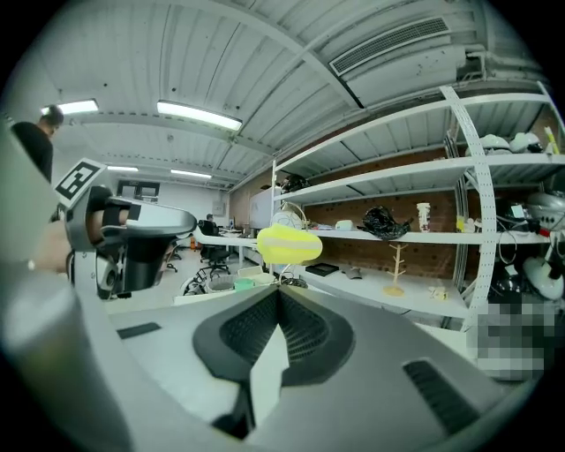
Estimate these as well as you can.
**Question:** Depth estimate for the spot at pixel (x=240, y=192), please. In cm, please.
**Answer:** 483.0cm

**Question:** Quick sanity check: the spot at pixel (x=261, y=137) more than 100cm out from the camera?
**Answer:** yes

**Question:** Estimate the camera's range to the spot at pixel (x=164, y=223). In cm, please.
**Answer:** 12.0cm

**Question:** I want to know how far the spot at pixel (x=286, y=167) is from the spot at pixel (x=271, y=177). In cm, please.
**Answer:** 148.1cm

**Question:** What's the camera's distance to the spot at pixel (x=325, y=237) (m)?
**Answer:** 1.888m

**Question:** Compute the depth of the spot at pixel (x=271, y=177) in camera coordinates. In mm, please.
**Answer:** 3165mm

